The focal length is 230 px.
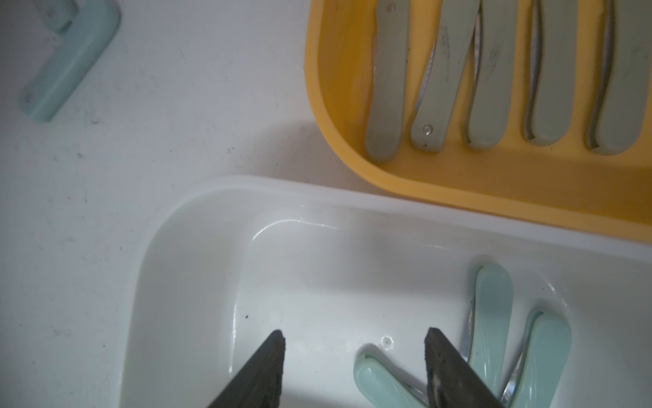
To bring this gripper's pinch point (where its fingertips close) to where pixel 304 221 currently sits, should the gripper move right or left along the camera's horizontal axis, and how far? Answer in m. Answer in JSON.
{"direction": "left", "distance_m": 0.025}

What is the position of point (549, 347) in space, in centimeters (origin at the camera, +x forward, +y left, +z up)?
(13.4, -12.8, -7.7)

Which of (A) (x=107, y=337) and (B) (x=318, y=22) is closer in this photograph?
(B) (x=318, y=22)

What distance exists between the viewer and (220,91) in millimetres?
166

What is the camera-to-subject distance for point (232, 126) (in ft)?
0.54

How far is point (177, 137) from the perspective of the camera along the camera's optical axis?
0.17 metres

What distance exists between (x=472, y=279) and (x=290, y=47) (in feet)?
0.63

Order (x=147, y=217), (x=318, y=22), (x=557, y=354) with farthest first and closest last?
(x=147, y=217)
(x=557, y=354)
(x=318, y=22)

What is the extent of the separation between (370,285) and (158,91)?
203mm

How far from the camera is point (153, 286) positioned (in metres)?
0.11

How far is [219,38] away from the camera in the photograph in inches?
6.58

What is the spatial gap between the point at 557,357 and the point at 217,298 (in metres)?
0.21

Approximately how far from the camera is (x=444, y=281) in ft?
0.49

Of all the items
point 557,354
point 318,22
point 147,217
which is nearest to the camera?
point 318,22

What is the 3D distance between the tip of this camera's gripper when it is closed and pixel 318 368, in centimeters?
8.0

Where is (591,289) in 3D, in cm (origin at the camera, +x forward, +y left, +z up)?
(13.9, -15.8, -4.6)

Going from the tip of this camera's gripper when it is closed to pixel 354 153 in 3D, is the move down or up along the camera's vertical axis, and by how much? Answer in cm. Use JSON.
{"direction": "up", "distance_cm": 7.2}

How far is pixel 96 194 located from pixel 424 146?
241 millimetres

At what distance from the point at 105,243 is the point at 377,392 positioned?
0.718 feet

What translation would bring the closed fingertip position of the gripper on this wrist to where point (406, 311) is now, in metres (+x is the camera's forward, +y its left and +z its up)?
(0.056, -0.043, -0.012)

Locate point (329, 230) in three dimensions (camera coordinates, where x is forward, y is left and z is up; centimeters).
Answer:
(15.6, 0.2, -1.4)

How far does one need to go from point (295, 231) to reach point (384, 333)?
0.09 metres

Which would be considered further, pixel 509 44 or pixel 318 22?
pixel 509 44

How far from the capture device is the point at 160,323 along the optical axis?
11.3 cm

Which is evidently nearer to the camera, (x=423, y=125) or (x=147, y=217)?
(x=423, y=125)

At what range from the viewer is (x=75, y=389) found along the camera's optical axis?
170mm

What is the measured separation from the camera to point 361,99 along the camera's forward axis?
0.504ft
